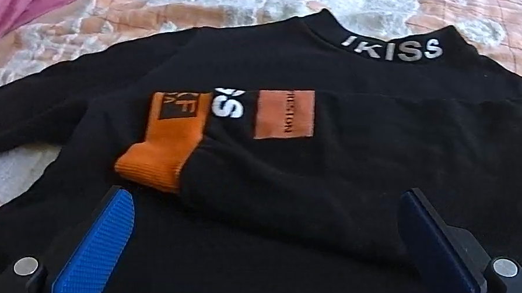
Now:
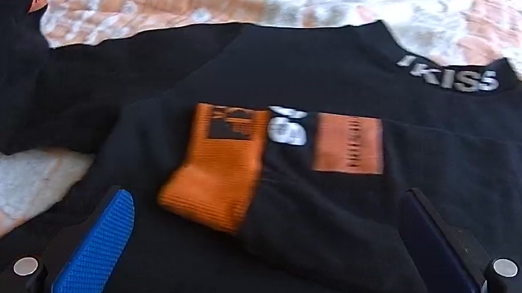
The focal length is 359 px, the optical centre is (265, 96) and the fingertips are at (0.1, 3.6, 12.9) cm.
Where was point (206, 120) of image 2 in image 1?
[158, 105]
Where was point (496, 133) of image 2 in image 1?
[439, 93]
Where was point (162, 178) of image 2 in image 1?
[119, 153]
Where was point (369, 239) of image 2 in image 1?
[295, 191]
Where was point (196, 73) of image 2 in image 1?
[154, 71]
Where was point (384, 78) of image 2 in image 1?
[326, 58]
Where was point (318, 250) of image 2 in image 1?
[244, 199]
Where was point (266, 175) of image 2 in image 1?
[205, 142]
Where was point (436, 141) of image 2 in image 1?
[372, 105]
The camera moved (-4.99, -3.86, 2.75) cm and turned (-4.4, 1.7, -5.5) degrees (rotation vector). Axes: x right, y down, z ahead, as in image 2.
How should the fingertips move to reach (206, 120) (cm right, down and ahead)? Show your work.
Same point in image 1: (158, 105)
Lens distortion: small
Without the rotation = (158, 105) rotated by (4.4, -1.7, 5.5) degrees = (147, 66)
Disparity in x = 147 - 206 = -59 px
Pixels from centre = 147 - 265 = -118 px
Depth = (focal length * move right - pixels from centre * move ahead) / disparity = (359 * (-4.99) - (-118) * 2.75) / (-59) = (-1791.41 - (-324.5)) / (-59) = -1466.91 / (-59) = 24.9 cm
Right of the camera = (x - centre x) * depth / focal length = (206 - 265) * 24.9 / 359 = -4.1 cm
Down from the camera = (y - centre y) * depth / focal length = (120 - 96) * 24.9 / 359 = 1.7 cm
Offset = (right, down, depth) - fingertips = (-4.1, 1.7, 24.9) - (0.1, 3.6, 12.9) = (-4.2, -1.9, 12.0) cm
Would the fingertips close on that exact spot? no
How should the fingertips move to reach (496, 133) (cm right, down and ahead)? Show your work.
Same point in image 1: (439, 93)
Lens distortion: too large to triangulate
Depth by eye ≈ 24.1 cm
Right of the camera ≈ 18.3 cm
Down from the camera ≈ 3.0 cm
Offset = (right, down, depth) - fingertips = (18.3, 3.0, 24.1) - (0.1, 3.6, 12.9) = (18.2, -0.6, 11.2) cm
Would the fingertips close on that exact spot? no
